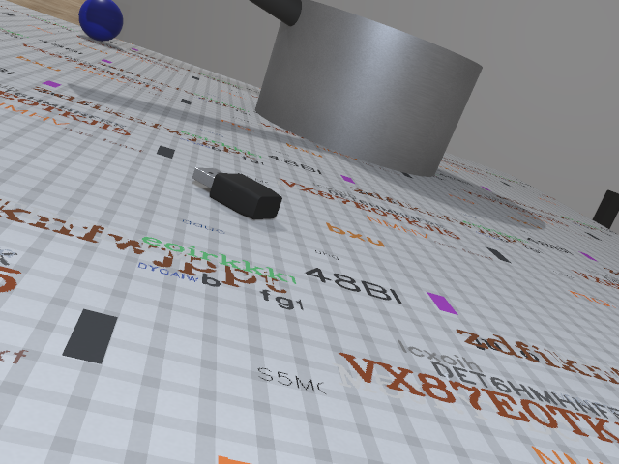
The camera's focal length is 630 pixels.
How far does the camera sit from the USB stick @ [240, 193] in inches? The camera is 9 inches from the USB stick @ [240, 193].
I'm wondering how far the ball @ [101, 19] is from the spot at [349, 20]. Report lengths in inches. Straight line: 11 inches.
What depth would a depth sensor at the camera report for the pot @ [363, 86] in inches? 18 inches from the camera.
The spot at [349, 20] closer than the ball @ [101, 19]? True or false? True
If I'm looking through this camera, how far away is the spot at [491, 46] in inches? Somewhere near 136 inches.
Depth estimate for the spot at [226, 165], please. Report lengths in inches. About 12 inches from the camera.
